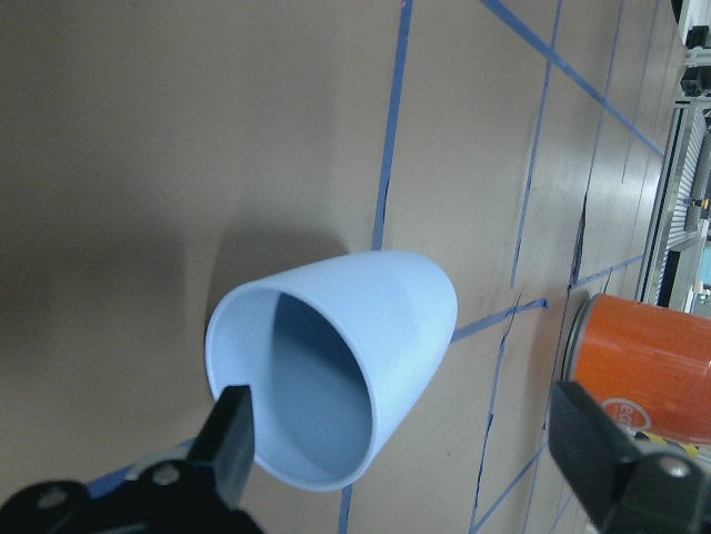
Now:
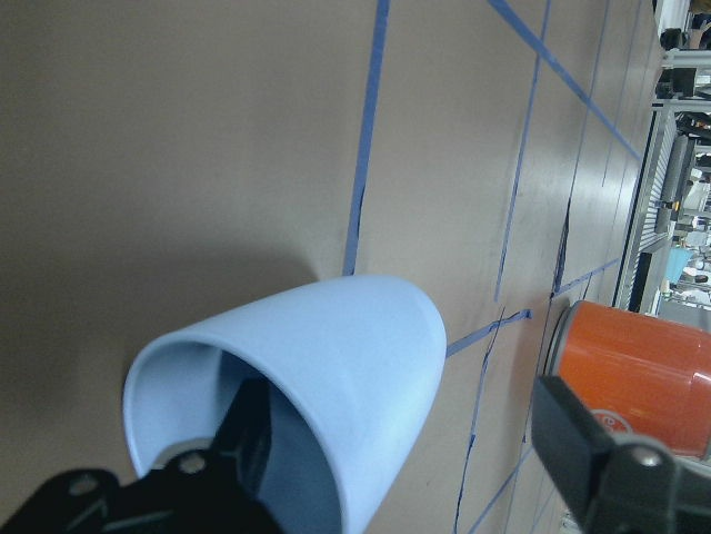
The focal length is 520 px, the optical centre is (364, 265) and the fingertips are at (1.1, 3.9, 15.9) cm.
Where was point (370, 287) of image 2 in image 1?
[394, 260]
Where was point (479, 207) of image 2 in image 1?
[493, 200]
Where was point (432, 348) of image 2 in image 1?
[444, 311]
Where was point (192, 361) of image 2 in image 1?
[256, 311]
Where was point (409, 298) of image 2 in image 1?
[425, 270]
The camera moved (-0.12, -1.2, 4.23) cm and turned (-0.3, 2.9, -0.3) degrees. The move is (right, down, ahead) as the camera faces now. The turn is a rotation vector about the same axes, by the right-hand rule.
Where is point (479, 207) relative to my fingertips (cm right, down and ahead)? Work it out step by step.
In image 1: (493, 200)
Lens distortion: small
With the camera's turn undone = (493, 200) rotated by (0.3, -2.9, 0.3) degrees = (466, 199)
Parallax in x = 466 - 479 = -13 px
Pixels from centre = 466 - 364 = 102 px
Depth = (focal length * move right - pixels from centre * move ahead) / parallax = (520 * (-0.12) - 102 * 4.23) / (-13) = (-62.4 - 431.46) / (-13) = -493.86 / (-13) = 38.0 cm
Right of the camera = (x - centre x) * depth / focal length = (479 - 364) * 38.0 / 520 = 8.4 cm
Down from the camera = (y - centre y) * depth / focal length = (207 - 265) * 38.0 / 520 = -4.2 cm
From the fingertips = (right, down, depth) - fingertips = (8.4, -4.2, 38.0) - (1.1, 3.9, 15.9) = (7.3, -8.1, 22.1) cm
Between the fingers? no
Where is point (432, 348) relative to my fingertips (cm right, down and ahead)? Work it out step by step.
In image 1: (444, 311)
Lens distortion: small
With the camera's turn undone = (444, 311) rotated by (0.3, -2.9, 0.3) degrees = (417, 308)
Parallax in y = 308 - 348 = -40 px
Pixels from centre = 308 - 265 = 43 px
Depth = (focal length * move down - pixels from centre * move ahead) / parallax = (520 * (-1.2) - 43 * 4.23) / (-40) = (-624 - 181.89) / (-40) = -805.89 / (-40) = 20.1 cm
Right of the camera = (x - centre x) * depth / focal length = (432 - 364) * 20.1 / 520 = 2.6 cm
Down from the camera = (y - centre y) * depth / focal length = (348 - 265) * 20.1 / 520 = 3.2 cm
From the fingertips = (right, down, depth) - fingertips = (2.6, 3.2, 20.1) - (1.1, 3.9, 15.9) = (1.5, -0.7, 4.2) cm
Between the fingers? no
